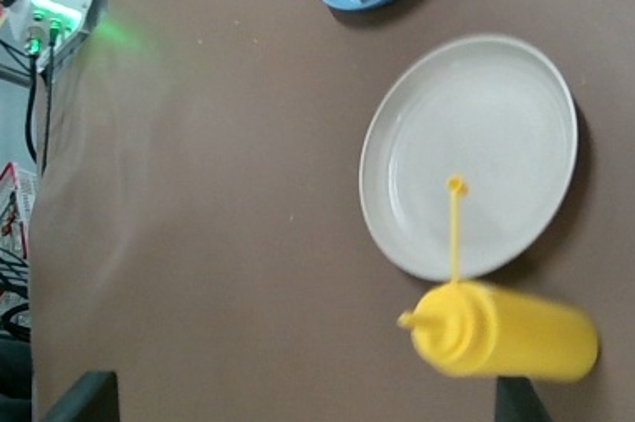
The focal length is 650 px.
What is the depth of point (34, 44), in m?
1.155
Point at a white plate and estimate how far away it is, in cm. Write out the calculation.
Location: (481, 110)
Edge pixels: (411, 273), (525, 44)
Size in the image = sqrt((525 - 411)^2 + (273 - 44)^2) = 256 px
Physical size ≈ 19.8 cm
Distance from the camera = focal length * physical size / size in the image = 650 * 19.8 / 256 = 50.3 cm
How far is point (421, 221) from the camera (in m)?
0.524
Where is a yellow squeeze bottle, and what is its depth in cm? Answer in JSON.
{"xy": [471, 326], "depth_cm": 30.8}
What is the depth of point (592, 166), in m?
0.450
